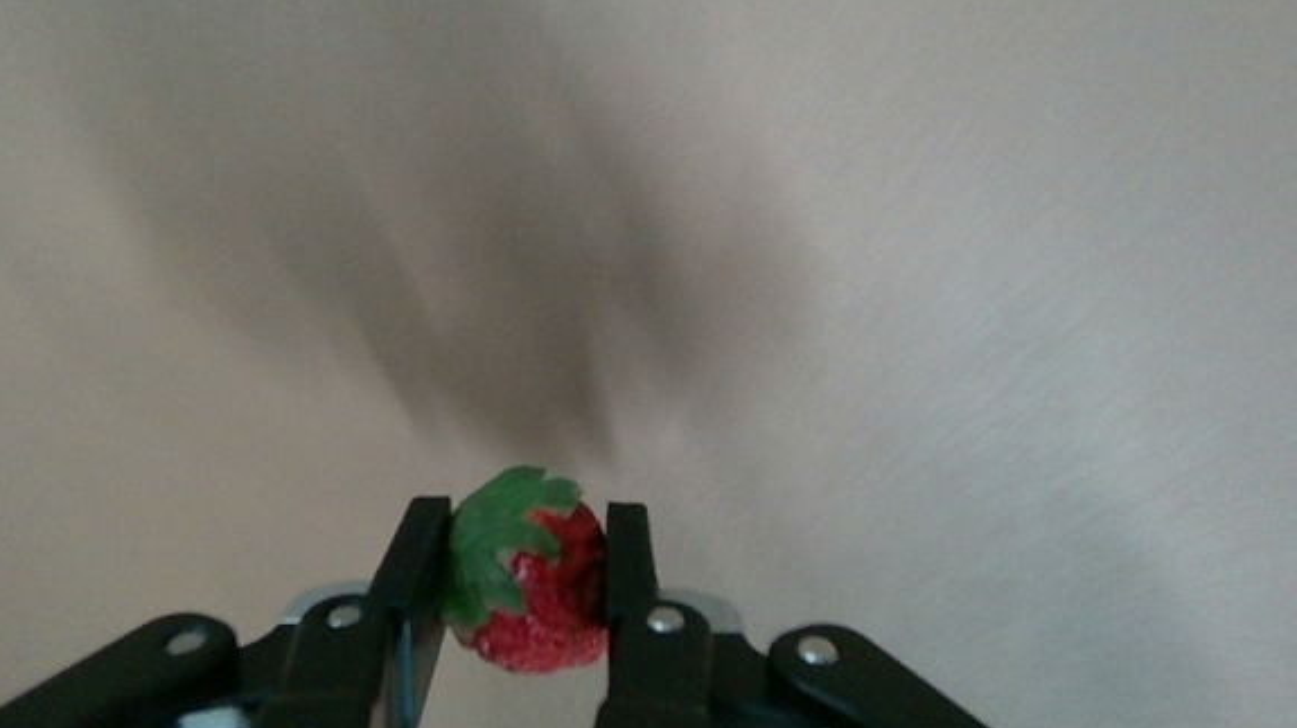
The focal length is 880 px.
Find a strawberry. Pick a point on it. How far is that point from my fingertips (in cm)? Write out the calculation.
Where the fingertips would meet: pixel (527, 585), depth ~ 16.4 cm
Strawberry: pixel (522, 589), depth ~ 13.4 cm
Forward = object depth - fingertip depth = 13.4 - 16.4 = -3.0 cm
Right of the fingertips ~ 0.1 cm
Down from the fingertips ~ -1.1 cm
Distance = sqrt(forward**2 + right**2 + down**2) = sqrt((-3.0)**2 + 0.1**2 + (-1.1)**2) = 3.2 cm
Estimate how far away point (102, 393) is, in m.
0.20
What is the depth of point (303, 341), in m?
0.19
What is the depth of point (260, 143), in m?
0.18
